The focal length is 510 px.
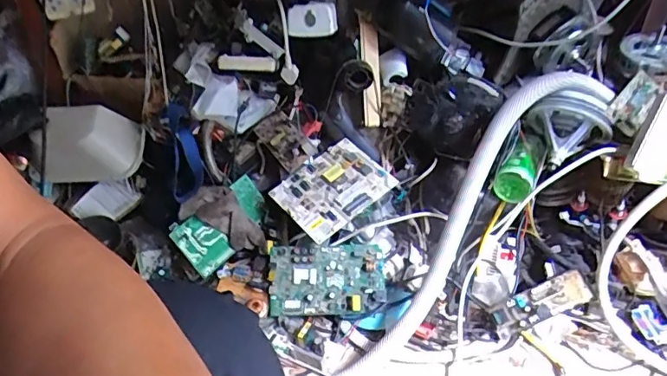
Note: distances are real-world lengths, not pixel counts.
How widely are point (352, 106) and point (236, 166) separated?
266mm

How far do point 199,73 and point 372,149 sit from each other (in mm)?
380

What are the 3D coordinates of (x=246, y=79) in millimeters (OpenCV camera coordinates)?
(-174, -217, 1010)

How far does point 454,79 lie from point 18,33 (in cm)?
82.0

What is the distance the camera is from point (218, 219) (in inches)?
37.55

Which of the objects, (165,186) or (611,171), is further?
(165,186)

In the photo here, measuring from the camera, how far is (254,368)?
0.360 meters

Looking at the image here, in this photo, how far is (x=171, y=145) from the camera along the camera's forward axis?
0.944m

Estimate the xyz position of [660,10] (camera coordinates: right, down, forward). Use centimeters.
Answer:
(62.4, -33.8, 96.6)

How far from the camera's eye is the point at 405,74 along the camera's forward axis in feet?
3.350

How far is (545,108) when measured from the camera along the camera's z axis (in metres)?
0.881

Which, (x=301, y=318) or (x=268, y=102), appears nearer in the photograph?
(x=301, y=318)

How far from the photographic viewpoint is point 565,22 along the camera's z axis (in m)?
0.961

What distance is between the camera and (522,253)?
1.017 m

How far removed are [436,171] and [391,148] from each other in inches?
4.84

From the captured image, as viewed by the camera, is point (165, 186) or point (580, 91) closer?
point (580, 91)

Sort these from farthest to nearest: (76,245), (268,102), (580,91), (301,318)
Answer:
1. (268,102)
2. (301,318)
3. (580,91)
4. (76,245)

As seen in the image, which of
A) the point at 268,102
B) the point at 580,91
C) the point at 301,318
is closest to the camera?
the point at 580,91

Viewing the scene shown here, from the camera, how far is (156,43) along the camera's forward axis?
2.864 feet

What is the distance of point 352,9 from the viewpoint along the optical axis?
1029 millimetres

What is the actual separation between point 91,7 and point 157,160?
0.314 meters

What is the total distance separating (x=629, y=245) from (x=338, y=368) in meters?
0.573

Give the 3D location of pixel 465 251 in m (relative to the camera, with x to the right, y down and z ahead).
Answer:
(0.262, 0.126, 1.003)
